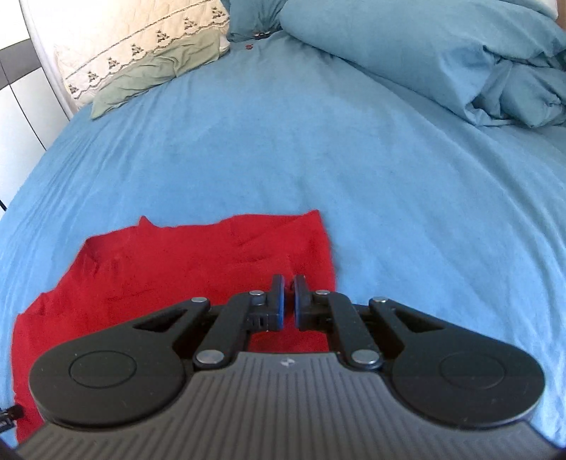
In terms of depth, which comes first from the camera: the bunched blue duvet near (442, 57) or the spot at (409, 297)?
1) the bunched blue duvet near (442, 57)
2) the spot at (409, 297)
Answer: 2
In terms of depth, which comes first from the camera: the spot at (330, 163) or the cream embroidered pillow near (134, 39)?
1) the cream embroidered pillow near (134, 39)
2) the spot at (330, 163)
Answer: 2
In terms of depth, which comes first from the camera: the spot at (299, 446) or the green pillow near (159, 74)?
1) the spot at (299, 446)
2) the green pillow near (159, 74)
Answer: 1
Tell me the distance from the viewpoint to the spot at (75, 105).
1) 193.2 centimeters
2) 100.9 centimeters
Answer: 2
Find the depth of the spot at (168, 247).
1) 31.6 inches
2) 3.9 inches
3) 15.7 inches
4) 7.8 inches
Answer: 4
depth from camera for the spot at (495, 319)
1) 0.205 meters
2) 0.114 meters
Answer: 2
